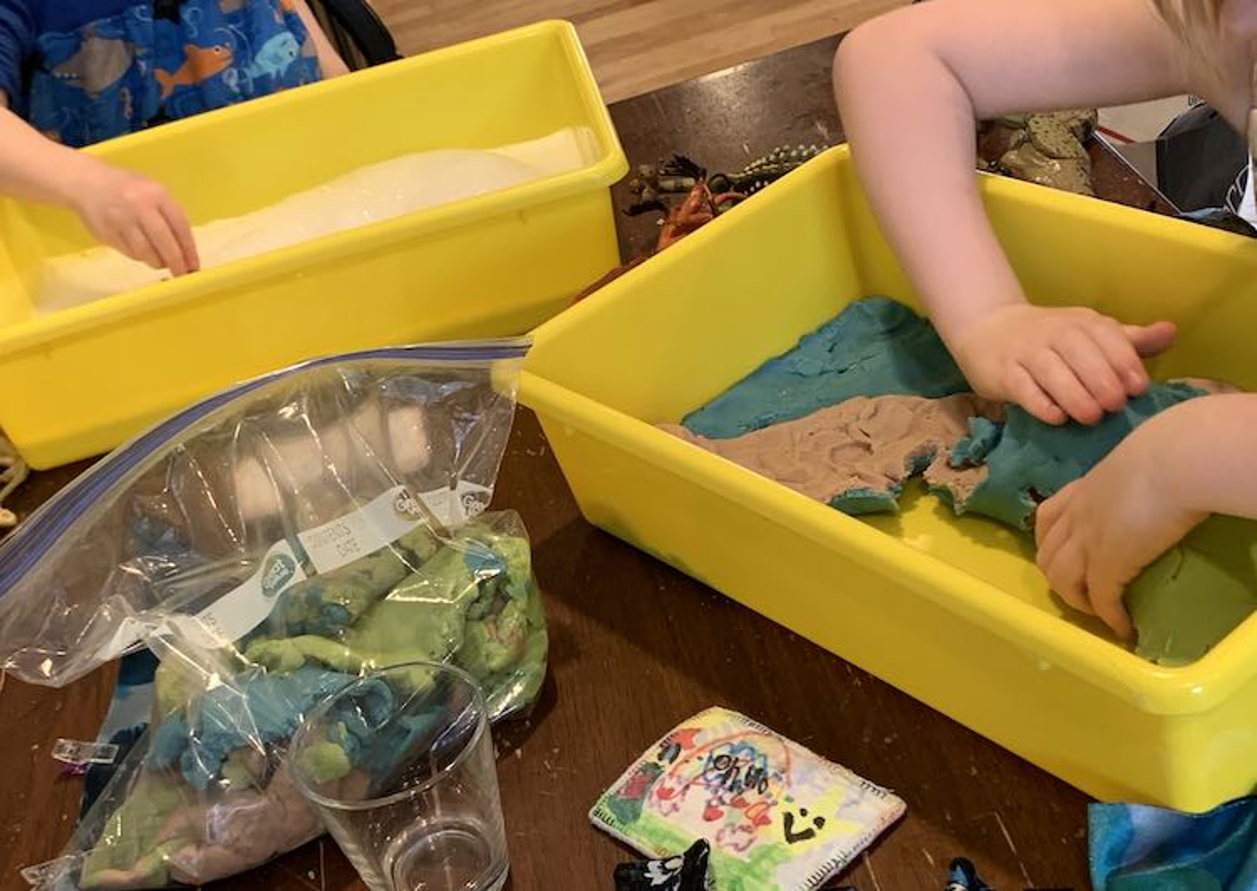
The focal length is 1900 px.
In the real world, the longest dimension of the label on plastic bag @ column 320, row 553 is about 192 millimetres.
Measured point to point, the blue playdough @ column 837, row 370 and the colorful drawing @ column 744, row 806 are 347 millimetres apart.
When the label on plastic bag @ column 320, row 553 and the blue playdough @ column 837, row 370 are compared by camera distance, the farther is the blue playdough.
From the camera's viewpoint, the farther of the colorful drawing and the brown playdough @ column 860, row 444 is the brown playdough.
